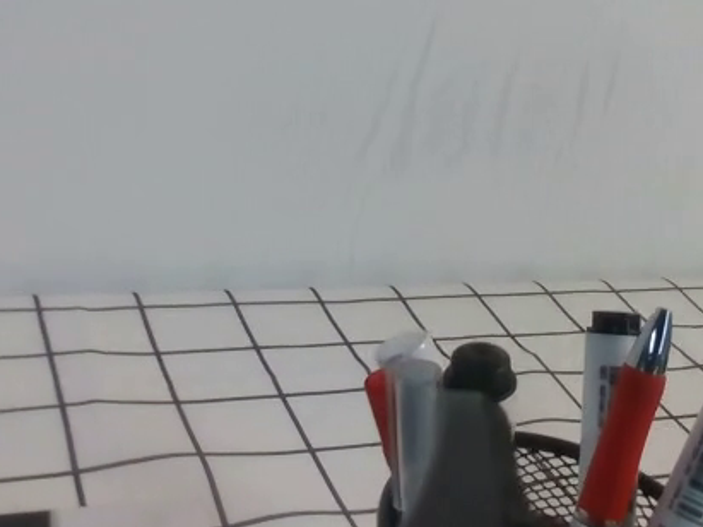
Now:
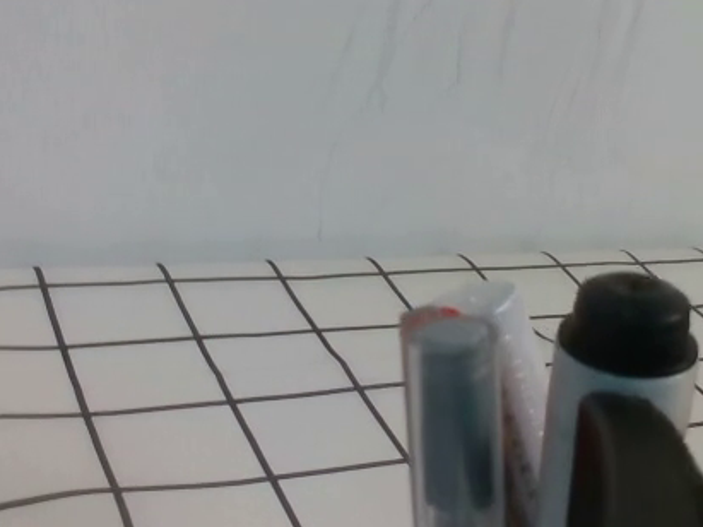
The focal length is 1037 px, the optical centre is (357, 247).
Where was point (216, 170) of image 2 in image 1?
[271, 218]
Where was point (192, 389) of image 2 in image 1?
[253, 386]
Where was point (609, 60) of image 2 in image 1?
[585, 129]
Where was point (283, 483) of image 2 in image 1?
[319, 454]
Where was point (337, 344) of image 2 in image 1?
[363, 354]
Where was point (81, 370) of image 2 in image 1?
[172, 370]
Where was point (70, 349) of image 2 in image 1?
[163, 355]
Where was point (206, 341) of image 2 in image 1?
[263, 350]
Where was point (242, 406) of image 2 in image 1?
[289, 399]
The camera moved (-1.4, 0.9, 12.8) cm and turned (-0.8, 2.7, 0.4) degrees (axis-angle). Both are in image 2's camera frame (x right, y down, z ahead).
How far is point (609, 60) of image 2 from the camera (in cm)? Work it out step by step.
In image 1: (585, 129)
Lens distortion: small
Without the rotation = (585, 129) rotated by (0.8, -2.7, -0.4) degrees = (534, 114)
Shift in x = 534 - 609 = -75 px
Pixels from centre = 534 - 357 = 177 px
Depth = (focal length * move right - pixels from centre * move ahead) / shift = (1037 * (-1.4) - 177 * 12.8) / (-75) = (-1451.8 - 2265.6) / (-75) = -3717.4 / (-75) = 49.6 cm
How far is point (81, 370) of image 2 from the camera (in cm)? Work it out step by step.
In image 1: (172, 370)
Lens distortion: small
Without the rotation = (172, 370) rotated by (0.8, -2.7, -0.4) degrees = (122, 358)
Shift in x = 122 - 81 = 41 px
Pixels from centre = 122 - 357 = -235 px
Depth = (focal length * move right - pixels from centre * move ahead) / shift = (1037 * (-1.4) - (-235) * 12.8) / 41 = (-1451.8 - (-3008)) / 41 = 1556.2 / 41 = 38.0 cm
